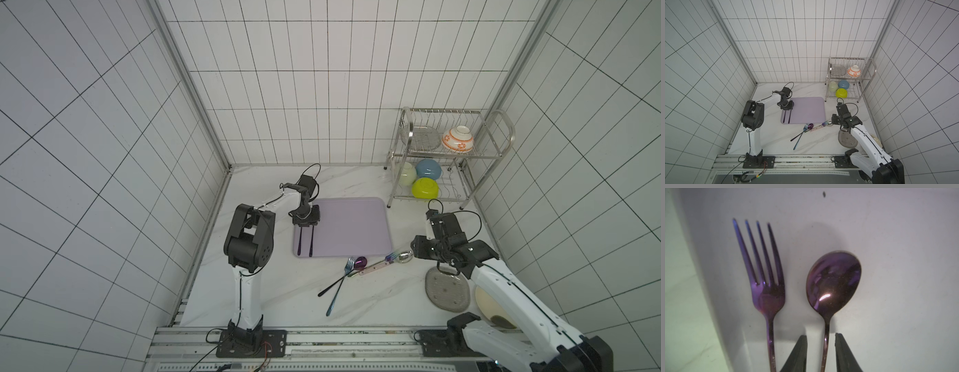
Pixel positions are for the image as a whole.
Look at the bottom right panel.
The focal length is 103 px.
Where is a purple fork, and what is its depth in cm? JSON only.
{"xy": [767, 291], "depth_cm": 7.5}
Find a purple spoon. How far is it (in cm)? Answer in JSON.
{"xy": [833, 283], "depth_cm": 7.4}
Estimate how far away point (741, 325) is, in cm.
8.4
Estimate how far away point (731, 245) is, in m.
0.067
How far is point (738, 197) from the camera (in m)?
0.061
